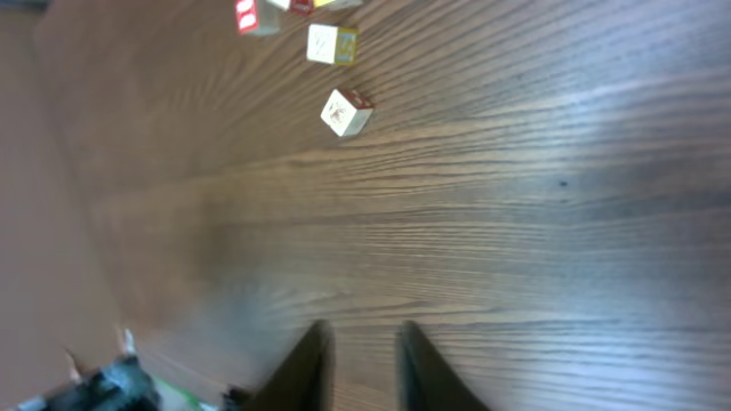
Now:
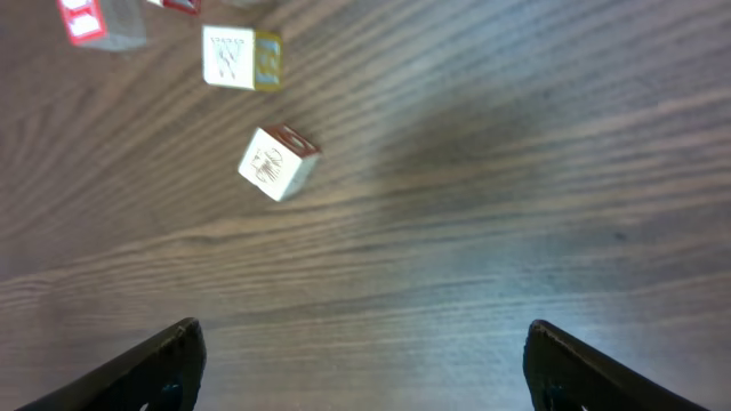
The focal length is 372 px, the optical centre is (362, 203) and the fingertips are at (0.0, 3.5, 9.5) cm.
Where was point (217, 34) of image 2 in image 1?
[317, 29]
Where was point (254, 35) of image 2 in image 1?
[337, 31]
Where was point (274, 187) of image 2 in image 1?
[339, 128]
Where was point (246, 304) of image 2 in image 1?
[319, 210]
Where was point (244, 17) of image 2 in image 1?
[336, 17]
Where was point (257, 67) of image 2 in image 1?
[338, 51]
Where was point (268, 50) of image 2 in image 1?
[347, 40]
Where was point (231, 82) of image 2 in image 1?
[322, 59]
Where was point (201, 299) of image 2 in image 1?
[292, 205]
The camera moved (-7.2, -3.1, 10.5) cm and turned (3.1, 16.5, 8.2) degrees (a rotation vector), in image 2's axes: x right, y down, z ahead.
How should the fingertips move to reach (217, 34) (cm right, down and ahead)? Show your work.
Match in image 1: (317, 29)
Lens distortion: small
With the camera's turn undone = (317, 29) rotated by (-3.1, -16.5, -8.2) degrees = (178, 55)
Parallax in x = 178 − 217 = -39 px
Pixels from centre = 178 − 362 = -184 px
Depth = (focal length × move right − pixels from centre × move ahead) / parallax = (372 × (-7.2) − (-184) × 10.5) / (-39) = (-2678.4 − (-1932)) / (-39) = -746.4 / (-39) = 19.1 cm
Right of the camera = (x − centre x) × depth / focal length = (217 − 362) × 19.1 / 372 = -7.4 cm
Down from the camera = (y − centre y) × depth / focal length = (34 − 203) × 19.1 / 372 = -8.7 cm
Offset = (right, down, depth) − fingertips = (-7.4, -8.7, 19.1) − (0.0, 3.5, 9.5) = (-7.4, -12.2, 9.6) cm
Between the fingers? no
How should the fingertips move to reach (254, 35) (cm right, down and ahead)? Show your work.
Match in image 1: (337, 31)
Lens distortion: small
With the camera's turn undone = (337, 31) rotated by (-3.1, -16.5, -8.2) degrees = (201, 57)
Parallax in x = 201 − 254 = -53 px
Pixels from centre = 201 − 362 = -161 px
Depth = (focal length × move right − pixels from centre × move ahead) / parallax = (372 × (-7.2) − (-161) × 10.5) / (-53) = (-2678.4 − (-1690.5)) / (-53) = -987.9 / (-53) = 18.6 cm
Right of the camera = (x − centre x) × depth / focal length = (254 − 362) × 18.6 / 372 = -5.4 cm
Down from the camera = (y − centre y) × depth / focal length = (35 − 203) × 18.6 / 372 = -8.4 cm
Offset = (right, down, depth) − fingertips = (-5.4, -8.4, 18.6) − (0.0, 3.5, 9.5) = (-5.4, -11.9, 9.1) cm
Between the fingers? no
